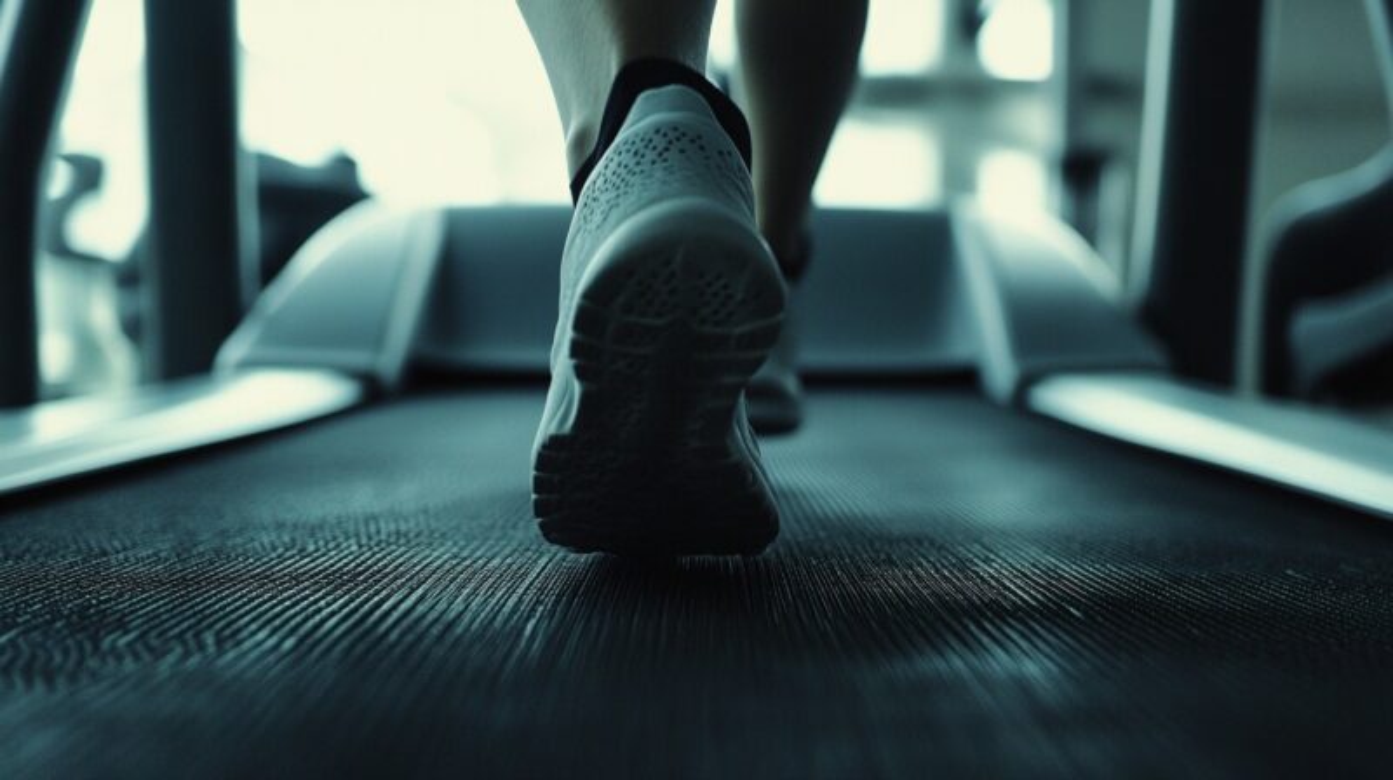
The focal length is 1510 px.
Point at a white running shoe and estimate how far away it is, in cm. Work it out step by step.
Location: (659, 349)
Edge pixels: (645, 554), (679, 87)
Span in pixels = √((679 - 645)² + (554 - 87)²) = 468 px
Actual span ≈ 21.0 cm
Depth = focal length · actual span / span in pixels = 1510 · 21.0 / 468 = 67.8 cm
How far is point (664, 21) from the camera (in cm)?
74.3
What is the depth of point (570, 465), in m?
0.690
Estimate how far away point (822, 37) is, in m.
0.962
